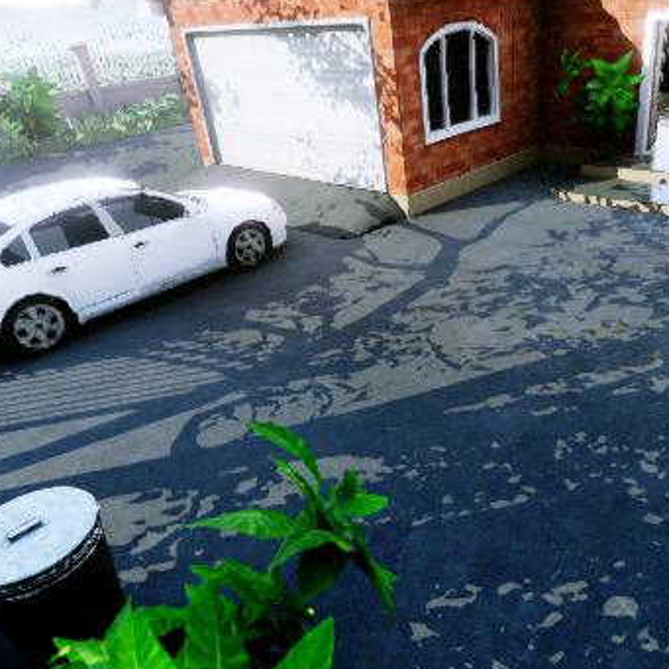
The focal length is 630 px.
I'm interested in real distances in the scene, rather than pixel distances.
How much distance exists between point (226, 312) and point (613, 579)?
17.9 feet

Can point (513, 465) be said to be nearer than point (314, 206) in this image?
Yes

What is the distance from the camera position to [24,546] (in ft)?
10.8

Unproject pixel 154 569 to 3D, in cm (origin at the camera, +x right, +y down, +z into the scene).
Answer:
(-115, 155, 429)

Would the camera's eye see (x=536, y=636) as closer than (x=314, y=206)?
Yes

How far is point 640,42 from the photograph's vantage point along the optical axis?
990cm

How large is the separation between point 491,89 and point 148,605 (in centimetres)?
973

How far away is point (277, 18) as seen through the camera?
10.6 m

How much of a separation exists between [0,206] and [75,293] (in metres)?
1.36

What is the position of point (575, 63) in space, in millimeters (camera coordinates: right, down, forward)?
(3938, -4375, 9826)

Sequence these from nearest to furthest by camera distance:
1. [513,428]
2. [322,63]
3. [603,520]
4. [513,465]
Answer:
[603,520], [513,465], [513,428], [322,63]

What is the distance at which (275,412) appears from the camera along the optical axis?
225 inches

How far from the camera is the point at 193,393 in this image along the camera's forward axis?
6.23m

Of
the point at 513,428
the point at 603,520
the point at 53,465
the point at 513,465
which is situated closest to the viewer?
the point at 603,520

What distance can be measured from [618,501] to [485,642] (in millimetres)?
1433

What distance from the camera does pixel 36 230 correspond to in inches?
339

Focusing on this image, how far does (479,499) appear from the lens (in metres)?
4.30

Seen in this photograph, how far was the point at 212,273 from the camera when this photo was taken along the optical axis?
9.04m

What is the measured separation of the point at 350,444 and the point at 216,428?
1.25 meters

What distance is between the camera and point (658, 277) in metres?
6.95

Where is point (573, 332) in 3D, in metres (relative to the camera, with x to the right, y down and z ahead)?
(2.46, -0.01, 6.13)

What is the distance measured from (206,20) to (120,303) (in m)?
6.83

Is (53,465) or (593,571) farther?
(53,465)
